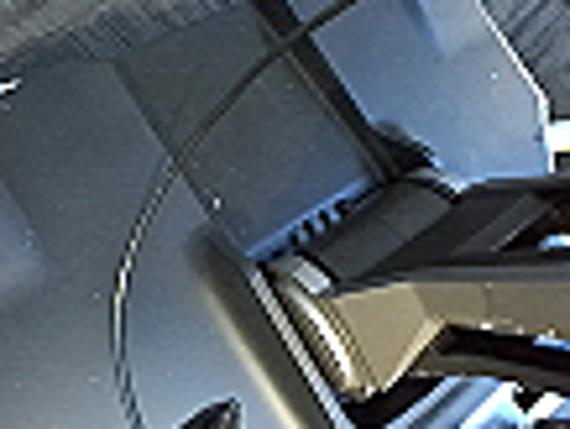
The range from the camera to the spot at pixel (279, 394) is 39.7 cm.
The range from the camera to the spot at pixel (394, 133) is 49.7 cm.
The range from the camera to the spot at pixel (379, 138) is 49.6 cm.
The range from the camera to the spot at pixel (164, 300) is 39.8 cm.
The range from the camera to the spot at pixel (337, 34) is 50.7 cm.
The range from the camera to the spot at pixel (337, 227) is 40.0 cm.
